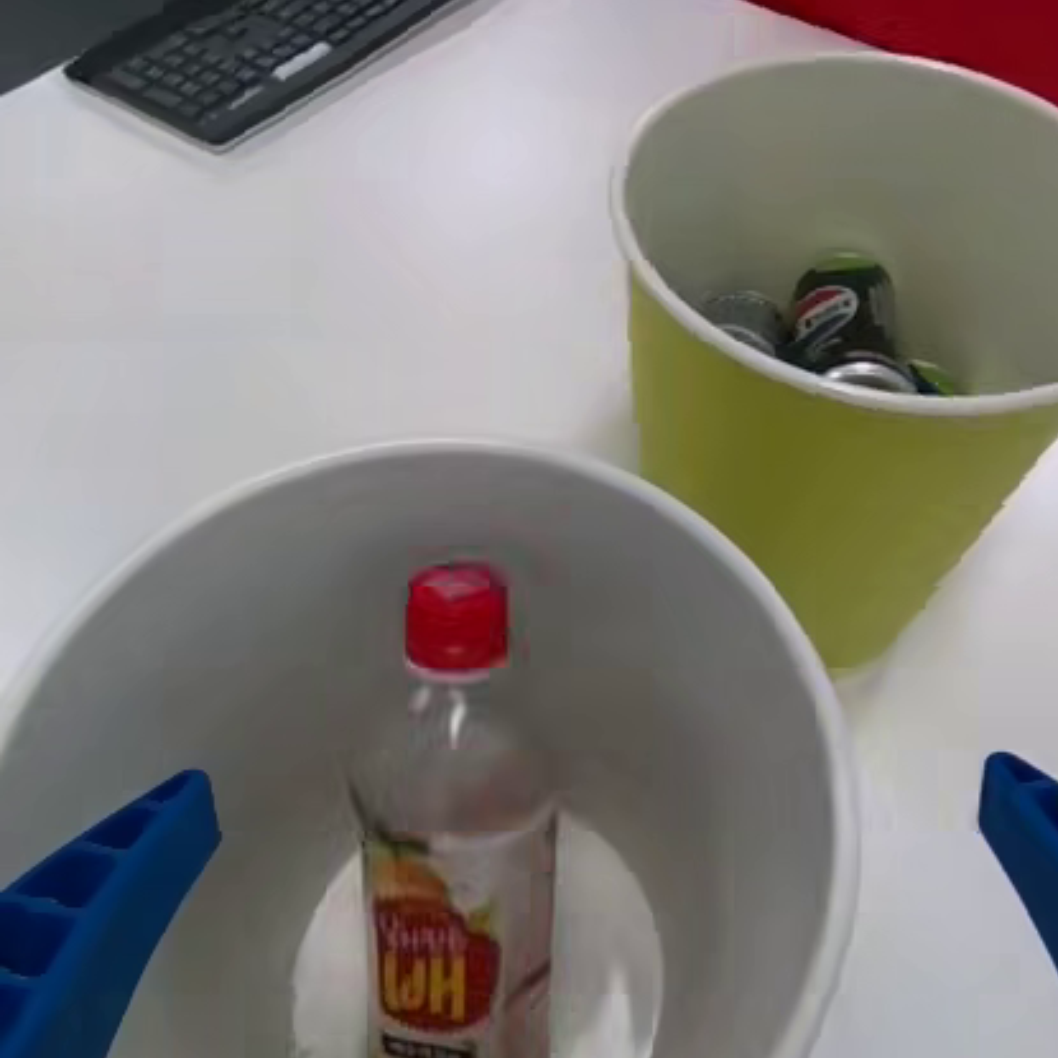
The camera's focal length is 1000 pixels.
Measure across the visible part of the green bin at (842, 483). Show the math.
Actual size ≈ 20.3 cm
Opposite edges: (641, 125), (1033, 463)
Size in pixels = √((1033 - 641)² + (463 - 125)²) = 518 px
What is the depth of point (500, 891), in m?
0.293
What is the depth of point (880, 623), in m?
0.459
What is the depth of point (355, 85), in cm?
78.0
